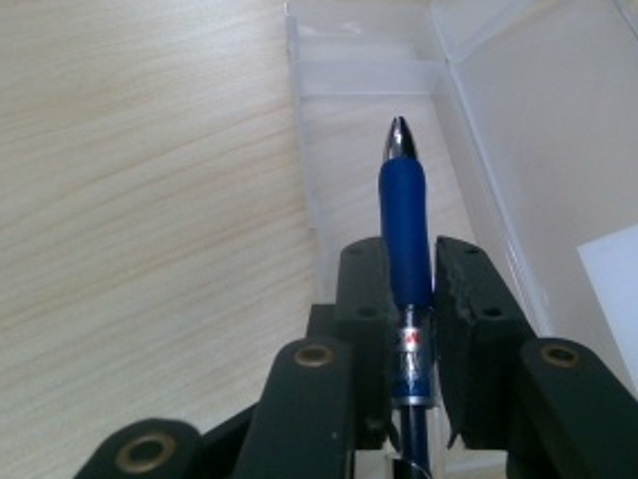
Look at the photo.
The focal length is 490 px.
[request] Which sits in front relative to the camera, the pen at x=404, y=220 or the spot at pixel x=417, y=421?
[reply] The spot at pixel x=417, y=421
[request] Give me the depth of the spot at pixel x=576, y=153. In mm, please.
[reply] Approx. 174 millimetres
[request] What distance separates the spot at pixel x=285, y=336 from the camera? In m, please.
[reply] Approx. 0.170 metres
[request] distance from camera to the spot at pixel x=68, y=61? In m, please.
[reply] Approx. 0.229 metres
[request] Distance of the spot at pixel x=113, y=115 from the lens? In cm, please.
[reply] Approx. 21.5 centimetres
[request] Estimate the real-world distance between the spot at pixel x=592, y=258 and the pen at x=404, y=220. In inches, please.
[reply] Approx. 3.7 inches
